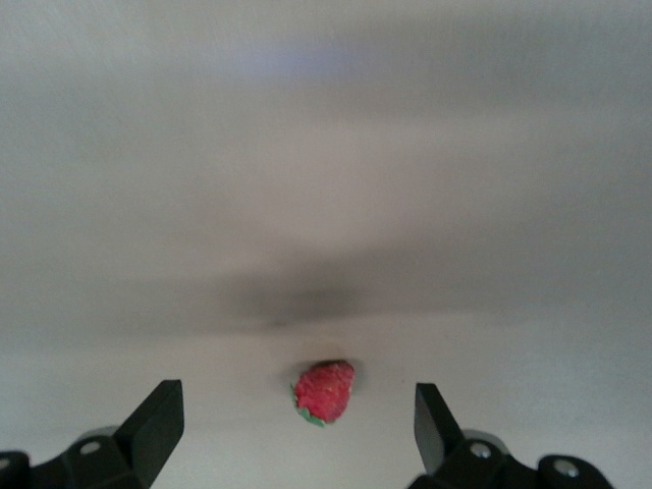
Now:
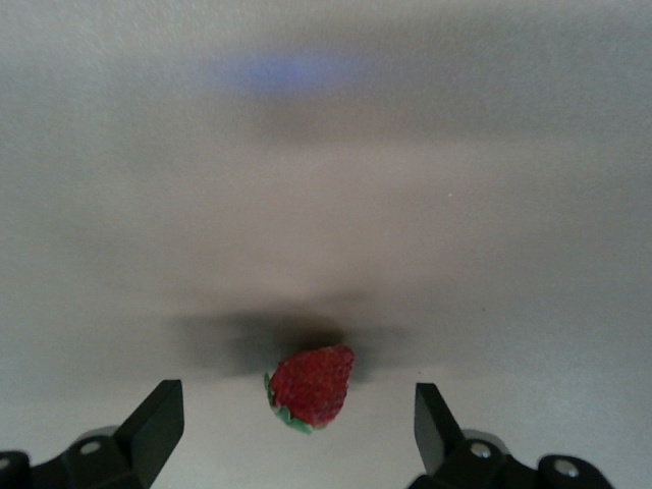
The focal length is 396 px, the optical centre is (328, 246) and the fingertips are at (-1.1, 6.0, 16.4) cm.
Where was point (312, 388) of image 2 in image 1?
[324, 396]
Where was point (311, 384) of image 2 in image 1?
[324, 393]
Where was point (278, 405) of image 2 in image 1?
[301, 407]
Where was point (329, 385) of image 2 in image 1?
[337, 393]
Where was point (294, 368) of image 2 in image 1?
[312, 381]
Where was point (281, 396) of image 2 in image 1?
[303, 401]
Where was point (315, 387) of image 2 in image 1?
[327, 395]
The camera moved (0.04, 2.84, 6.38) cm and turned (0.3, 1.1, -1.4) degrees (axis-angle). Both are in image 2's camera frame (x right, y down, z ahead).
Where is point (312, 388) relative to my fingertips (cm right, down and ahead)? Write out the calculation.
In image 1: (324, 396)
Lens distortion: small
With the camera's turn undone = (324, 396) rotated by (-0.3, -1.1, 1.4) degrees = (313, 398)
Disparity in y = 398 − 388 = 10 px
Pixels from centre = 398 − 246 = 152 px
Depth = (focal length × move down − pixels from centre × move ahead) ÷ disparity = (396 × 2.84 − 152 × 6.38) ÷ 10 = (1124.64 − 969.76) ÷ 10 = 154.88 ÷ 10 = 15.5 cm
Right of the camera = (x − centre x) × depth ÷ focal length = (312 − 328) × 15.5 ÷ 396 = -0.6 cm
Down from the camera = (y − centre y) × depth ÷ focal length = (388 − 246) × 15.5 ÷ 396 = 5.6 cm
From the fingertips = (right, down, depth) − fingertips = (-0.6, 5.6, 15.5) − (-1.1, 6.0, 16.4) = (0.5, -0.4, -0.9) cm
Would the fingertips close on that exact spot? yes
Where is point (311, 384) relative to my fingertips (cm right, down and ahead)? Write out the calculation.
In image 1: (324, 393)
Lens distortion: small
With the camera's turn undone = (324, 393) rotated by (-0.3, -1.1, 1.4) degrees = (313, 395)
Disparity in y = 395 − 384 = 11 px
Pixels from centre = 395 − 246 = 149 px
Depth = (focal length × move down − pixels from centre × move ahead) ÷ disparity = (396 × 2.84 − 149 × 6.38) ÷ 11 = (1124.64 − 950.62) ÷ 11 = 174.02 ÷ 11 = 15.8 cm
Right of the camera = (x − centre x) × depth ÷ focal length = (311 − 328) × 15.8 ÷ 396 = -0.7 cm
Down from the camera = (y − centre y) × depth ÷ focal length = (384 − 246) × 15.8 ÷ 396 = 5.5 cm
From the fingertips = (right, down, depth) − fingertips = (-0.7, 5.5, 15.8) − (-1.1, 6.0, 16.4) = (0.4, -0.5, -0.6) cm
Would the fingertips close on that exact spot? yes
